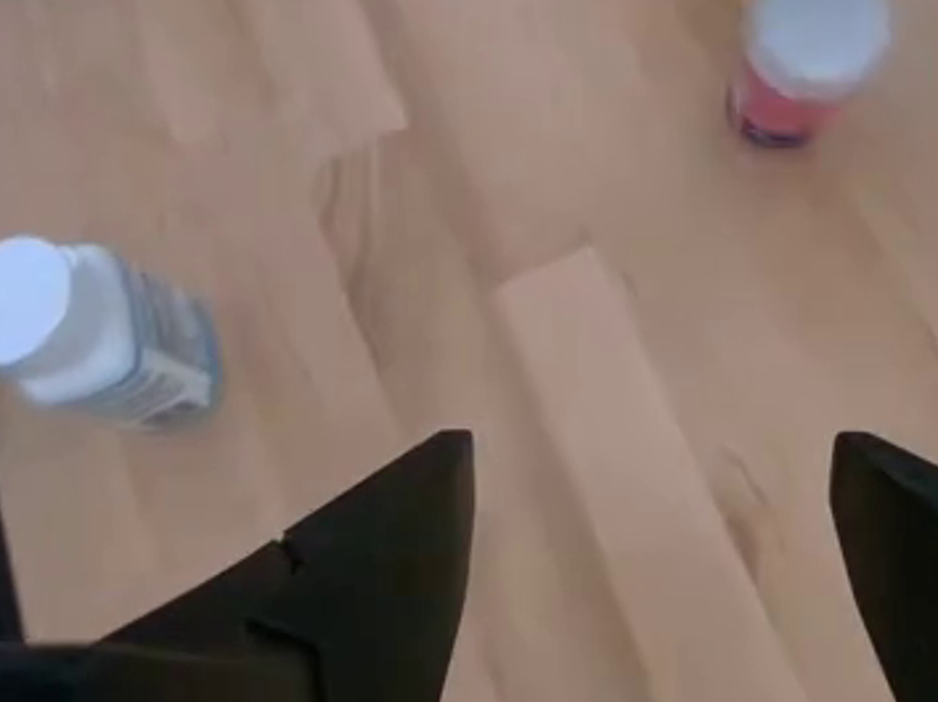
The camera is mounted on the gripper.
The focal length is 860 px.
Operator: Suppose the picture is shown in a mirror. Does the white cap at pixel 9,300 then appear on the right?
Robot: yes
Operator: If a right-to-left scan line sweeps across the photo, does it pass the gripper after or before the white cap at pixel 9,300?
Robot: before
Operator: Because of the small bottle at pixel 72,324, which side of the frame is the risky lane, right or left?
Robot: left
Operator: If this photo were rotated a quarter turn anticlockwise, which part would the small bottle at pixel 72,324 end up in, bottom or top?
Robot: bottom
